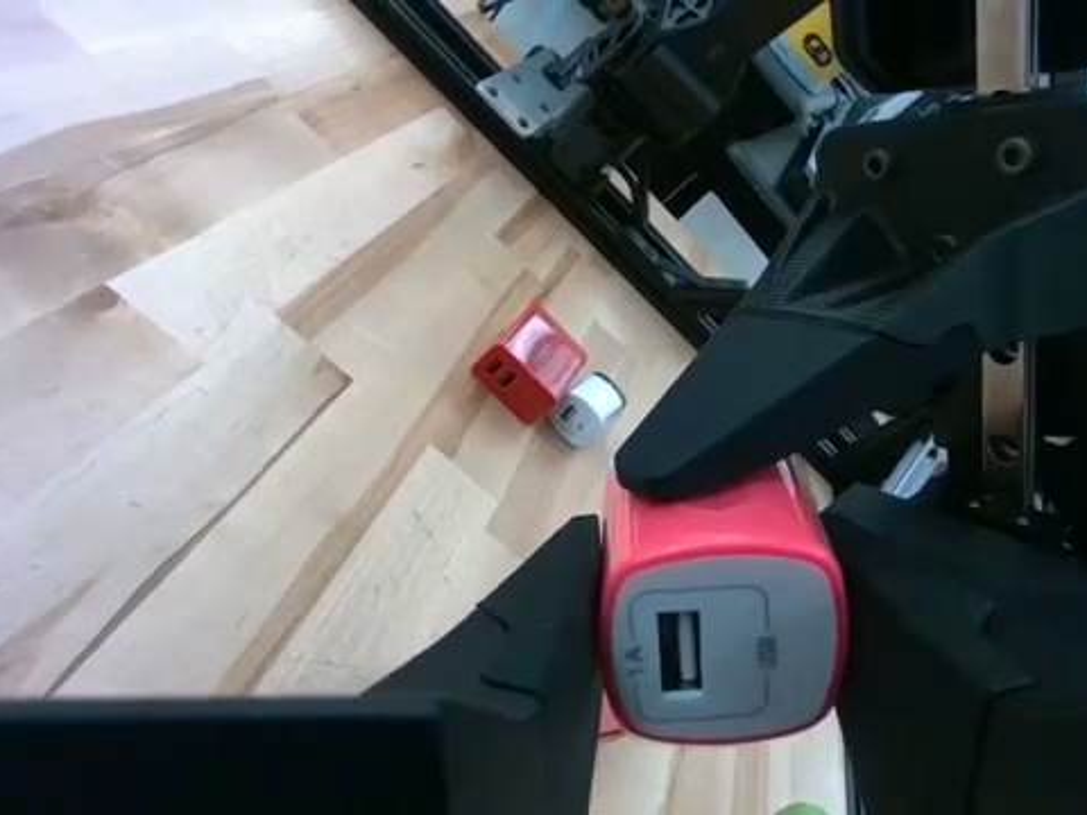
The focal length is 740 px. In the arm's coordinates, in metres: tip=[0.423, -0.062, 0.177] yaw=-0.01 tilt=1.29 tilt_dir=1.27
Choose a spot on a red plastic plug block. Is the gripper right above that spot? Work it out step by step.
Red plastic plug block: pixel (531, 365)
Where the gripper would land: (717, 542)
Error right in the image: about 0.059 m, ignoring height (the point only appears left of the landing spot because of the viewpoint)
Error up in the image: about 0.237 m
Image right, in the arm's axes = (cos(yaw), sin(yaw)) = (cos(-0.01), sin(-0.01)) = (1.000, -0.010)
Image up, in the arm's axes = (-sin(yaw), cos(yaw)) = (0.010, 1.000)
Move = error right * image right + error up * image up = 0.059 * (1.000, -0.010) + 0.237 * (0.010, 1.000) = (0.061, 0.236) m
Target = tip + move = (0.423, -0.062) + (0.061, 0.236) = (0.484, 0.174) m
Distance to move = sqrt(0.061^2 + 0.236^2) = 0.244 m
Lined up (within 0.02 m)? 0.244 >= 0.02, so no
